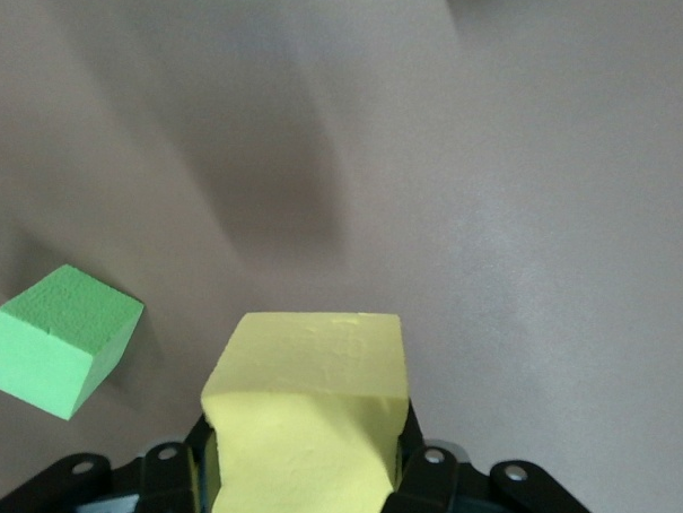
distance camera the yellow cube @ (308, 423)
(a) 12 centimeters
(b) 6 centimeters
a
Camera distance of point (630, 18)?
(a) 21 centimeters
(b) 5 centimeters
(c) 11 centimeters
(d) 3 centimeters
a
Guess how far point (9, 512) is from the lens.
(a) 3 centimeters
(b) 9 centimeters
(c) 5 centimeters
b
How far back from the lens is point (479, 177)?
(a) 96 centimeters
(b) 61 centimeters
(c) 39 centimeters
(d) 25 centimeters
d
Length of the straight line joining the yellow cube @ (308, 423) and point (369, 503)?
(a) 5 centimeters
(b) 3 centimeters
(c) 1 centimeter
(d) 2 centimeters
b
